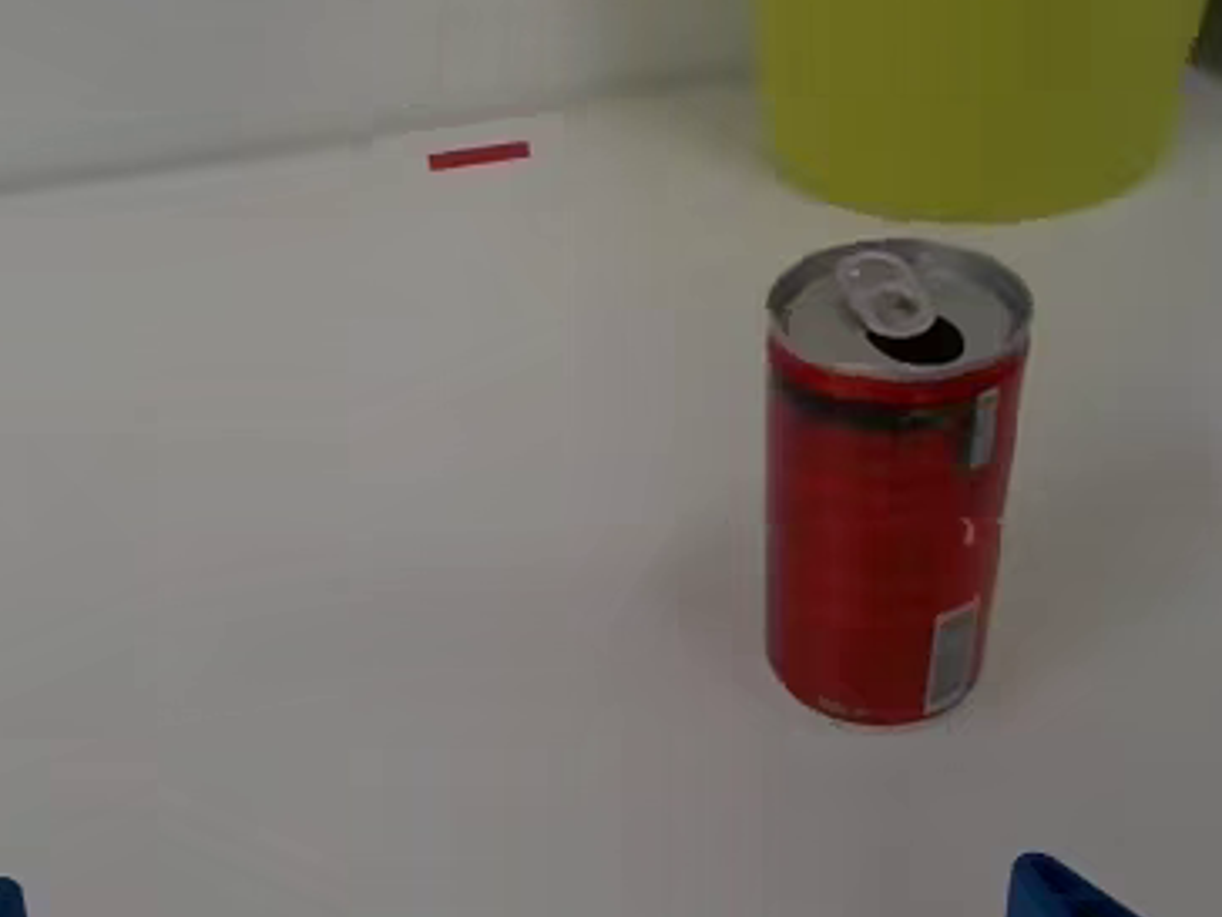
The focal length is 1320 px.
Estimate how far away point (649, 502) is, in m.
0.39
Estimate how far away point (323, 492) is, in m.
0.41
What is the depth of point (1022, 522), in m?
0.36
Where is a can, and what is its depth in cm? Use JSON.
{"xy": [891, 485], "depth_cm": 26.4}
